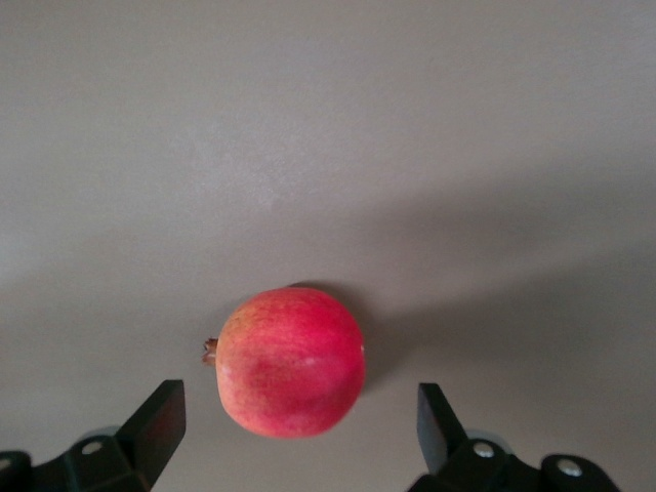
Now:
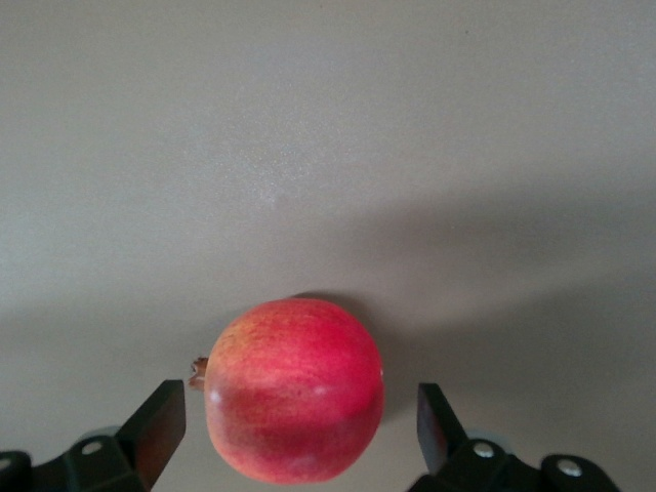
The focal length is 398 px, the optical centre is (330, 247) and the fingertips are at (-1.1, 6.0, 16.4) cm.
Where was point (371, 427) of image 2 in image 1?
[354, 391]
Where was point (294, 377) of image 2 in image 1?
[288, 350]
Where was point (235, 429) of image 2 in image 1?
[242, 393]
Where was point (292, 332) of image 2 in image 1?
[287, 315]
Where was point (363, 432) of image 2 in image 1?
[347, 394]
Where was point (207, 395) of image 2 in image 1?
[218, 367]
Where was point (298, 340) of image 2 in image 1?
[292, 321]
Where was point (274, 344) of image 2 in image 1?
[272, 325]
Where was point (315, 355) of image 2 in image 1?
[305, 332]
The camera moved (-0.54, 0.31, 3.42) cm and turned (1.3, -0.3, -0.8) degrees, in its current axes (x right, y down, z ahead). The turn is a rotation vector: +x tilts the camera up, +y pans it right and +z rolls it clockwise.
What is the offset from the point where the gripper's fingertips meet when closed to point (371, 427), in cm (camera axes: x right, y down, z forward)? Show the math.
Match in image 1: (354, 391)
Lens distortion: small
With the camera's turn undone = (354, 391) rotated by (-1.3, 0.3, 0.8) degrees = (354, 402)
Disparity in y = 402 - 427 = -25 px
Pixels from centre = 402 - 247 = 155 px
Depth = (focal length * move down - pixels from centre * move ahead) / disparity = (398 * 0.31 - 155 * 3.42) / (-25) = (123.38 - 530.1) / (-25) = -406.72 / (-25) = 16.3 cm
Right of the camera = (x - centre x) * depth / focal length = (371 - 330) * 16.3 / 398 = 1.7 cm
Down from the camera = (y - centre y) * depth / focal length = (427 - 247) * 16.3 / 398 = 7.4 cm
From the fingertips = (right, down, depth) - fingertips = (1.7, 7.4, 16.3) - (-1.1, 6.0, 16.4) = (2.8, 1.4, -0.1) cm
Between the fingers? maybe
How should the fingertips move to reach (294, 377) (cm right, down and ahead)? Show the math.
Match in image 1: (288, 350)
Lens distortion: small
With the camera's turn undone = (288, 350) rotated by (-1.3, 0.3, 0.8) degrees = (288, 359)
Disparity in y = 359 - 377 = -18 px
Pixels from centre = 359 - 247 = 112 px
Depth = (focal length * move down - pixels from centre * move ahead) / disparity = (398 * 0.31 - 112 * 3.42) / (-18) = (123.38 - 383.04) / (-18) = -259.66 / (-18) = 14.4 cm
Right of the camera = (x - centre x) * depth / focal length = (294 - 330) * 14.4 / 398 = -1.3 cm
Down from the camera = (y - centre y) * depth / focal length = (377 - 247) * 14.4 / 398 = 4.7 cm
From the fingertips = (right, down, depth) - fingertips = (-1.3, 4.7, 14.4) - (-1.1, 6.0, 16.4) = (-0.2, -1.3, -2.0) cm
Between the fingers? maybe
